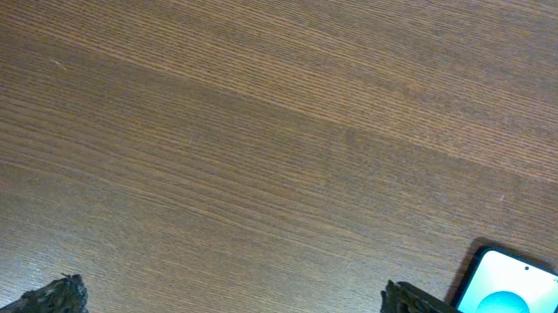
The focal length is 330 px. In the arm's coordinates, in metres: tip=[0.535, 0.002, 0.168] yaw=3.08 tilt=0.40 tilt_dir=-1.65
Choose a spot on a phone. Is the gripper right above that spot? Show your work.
Phone: at (510, 295)
Spot straight below the gripper: (236, 210)
Error right in the image ~ 0.226 m
Error up in the image ~ -0.067 m
Image right, in the arm's axes = (cos(yaw), sin(yaw)) = (cos(3.08), sin(3.08)) = (-0.998, 0.062)
Image up, in the arm's axes = (-sin(yaw), cos(yaw)) = (-0.062, -0.998)
Move = error right * image right + error up * image up = 0.226 * (-0.998, 0.062) + (-0.067) * (-0.062, -0.998) = (-0.221, 0.081) m
New position = tip + move = (0.535, 0.002) + (-0.221, 0.081) = (0.314, 0.083) m
Length of the move = sqrt((-0.221)**2 + 0.081**2) = 0.235 m
Lined up (within 0.02 m)? 0.235 >= 0.02, so no
